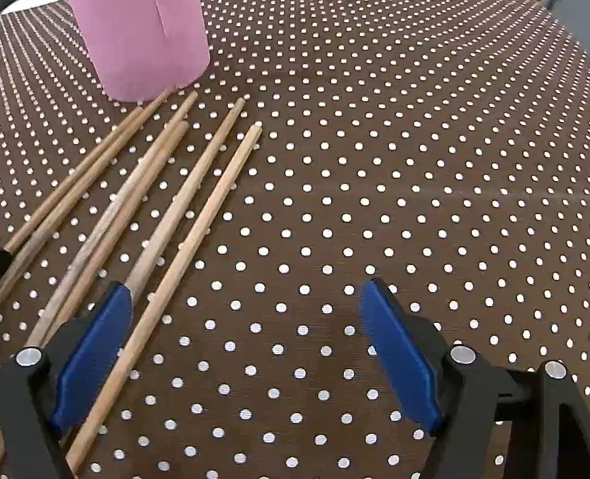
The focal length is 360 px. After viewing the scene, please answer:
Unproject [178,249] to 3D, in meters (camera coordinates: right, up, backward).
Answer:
(-0.049, -0.005, -0.146)

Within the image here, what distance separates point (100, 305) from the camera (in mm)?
90

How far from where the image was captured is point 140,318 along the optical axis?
0.421 ft

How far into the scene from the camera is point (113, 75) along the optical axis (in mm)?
181

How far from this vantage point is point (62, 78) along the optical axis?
214 millimetres

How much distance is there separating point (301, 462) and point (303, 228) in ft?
0.31

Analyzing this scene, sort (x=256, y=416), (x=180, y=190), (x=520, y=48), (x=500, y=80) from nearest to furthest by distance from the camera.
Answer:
1. (x=256, y=416)
2. (x=180, y=190)
3. (x=500, y=80)
4. (x=520, y=48)

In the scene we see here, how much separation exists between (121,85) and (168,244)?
0.382ft

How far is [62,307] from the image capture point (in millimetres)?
126

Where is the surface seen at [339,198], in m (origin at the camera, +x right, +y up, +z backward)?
(0.020, 0.018, -0.159)

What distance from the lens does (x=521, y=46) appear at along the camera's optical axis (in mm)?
240

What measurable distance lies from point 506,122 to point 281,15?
19.1 cm

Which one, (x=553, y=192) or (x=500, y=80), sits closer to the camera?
(x=553, y=192)

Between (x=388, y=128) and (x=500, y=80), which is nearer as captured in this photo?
(x=388, y=128)

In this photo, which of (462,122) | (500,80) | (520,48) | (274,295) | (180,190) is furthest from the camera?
(520,48)

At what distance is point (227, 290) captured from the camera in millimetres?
137

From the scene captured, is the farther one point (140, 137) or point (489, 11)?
point (489, 11)

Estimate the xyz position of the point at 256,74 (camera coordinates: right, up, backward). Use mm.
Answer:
(-22, 103, -206)

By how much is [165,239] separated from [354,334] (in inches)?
3.39

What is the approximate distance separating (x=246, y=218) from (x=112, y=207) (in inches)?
2.50

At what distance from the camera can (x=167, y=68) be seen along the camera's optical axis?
184 mm

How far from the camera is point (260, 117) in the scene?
18.5cm

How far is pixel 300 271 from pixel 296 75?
0.13 m
